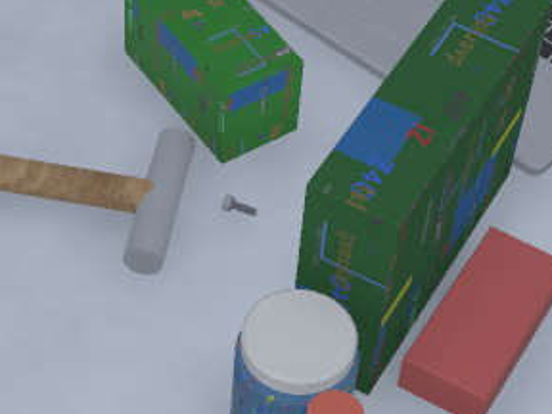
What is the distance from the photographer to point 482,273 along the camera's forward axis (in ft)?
3.550

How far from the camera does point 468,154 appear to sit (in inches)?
39.93

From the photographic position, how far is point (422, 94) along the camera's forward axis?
990mm

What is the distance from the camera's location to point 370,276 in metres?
0.968

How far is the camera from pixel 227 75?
113.0 cm

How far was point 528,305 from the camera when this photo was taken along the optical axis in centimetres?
106.7
